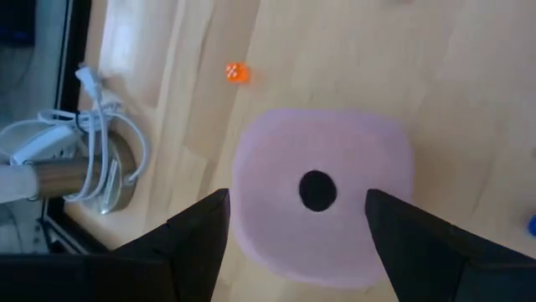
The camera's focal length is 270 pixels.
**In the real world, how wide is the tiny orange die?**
I'd put it at 19 millimetres.

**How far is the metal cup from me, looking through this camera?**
About 257 millimetres.

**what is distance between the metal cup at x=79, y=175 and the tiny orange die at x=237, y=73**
Looks like 182 millimetres.

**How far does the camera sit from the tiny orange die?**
The depth is 216 millimetres.

